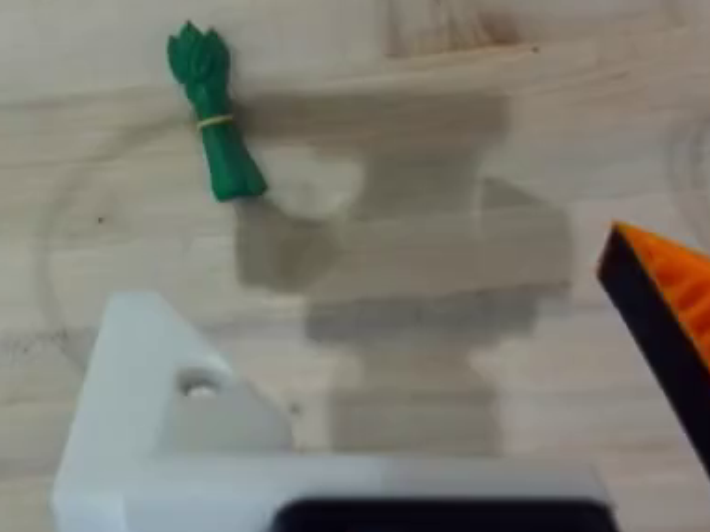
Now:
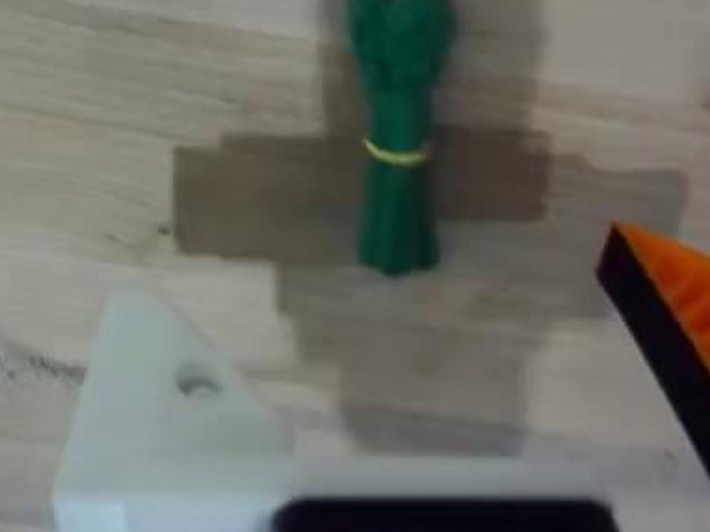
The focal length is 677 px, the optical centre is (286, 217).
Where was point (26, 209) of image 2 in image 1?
[18, 227]
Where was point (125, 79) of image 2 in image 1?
[59, 132]
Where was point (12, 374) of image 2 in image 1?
[25, 349]
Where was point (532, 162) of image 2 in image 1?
[303, 116]
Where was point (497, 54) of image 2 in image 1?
[259, 61]
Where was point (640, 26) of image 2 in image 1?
[331, 24]
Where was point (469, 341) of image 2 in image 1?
[310, 244]
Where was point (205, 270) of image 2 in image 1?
[131, 239]
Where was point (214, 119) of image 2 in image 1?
[114, 142]
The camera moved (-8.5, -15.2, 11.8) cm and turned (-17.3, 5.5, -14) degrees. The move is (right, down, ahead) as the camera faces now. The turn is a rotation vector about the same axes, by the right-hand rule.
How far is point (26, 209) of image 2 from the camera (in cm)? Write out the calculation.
In image 1: (18, 227)
Lens distortion: small
With the camera's turn undone = (18, 227) rotated by (17.3, -5.5, 14) degrees = (-46, -68)
Shift in y = -68 − 209 = -277 px
Pixels from centre = -68 − 217 = -285 px
Depth = (focal length × move down − pixels from centre × move ahead) / shift = (677 × (-15.2) − (-285) × 11.8) / (-277) = (-10290.4 − (-3363)) / (-277) = -6927.4 / (-277) = 25.0 cm
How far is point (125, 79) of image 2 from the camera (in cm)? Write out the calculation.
In image 1: (59, 132)
Lens distortion: small
With the camera's turn undone = (59, 132) rotated by (17.3, -5.5, 14) degrees = (15, -169)
Shift in y = -169 − 79 = -248 px
Pixels from centre = -169 − 217 = -386 px
Depth = (focal length × move down − pixels from centre × move ahead) / shift = (677 × (-15.2) − (-386) × 11.8) / (-248) = (-10290.4 − (-4554.8)) / (-248) = -5735.6 / (-248) = 23.1 cm
